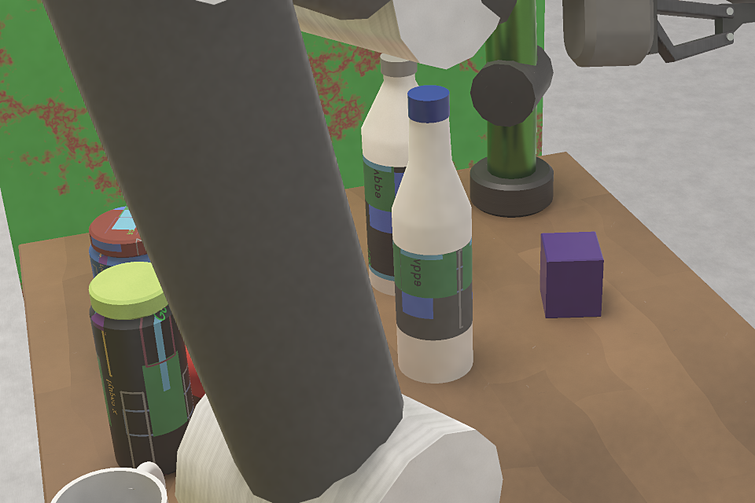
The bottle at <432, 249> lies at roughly ninety-three centimetres from the camera.
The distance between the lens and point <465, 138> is one hundred forty-two centimetres.
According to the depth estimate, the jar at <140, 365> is eighty-five centimetres from the camera.
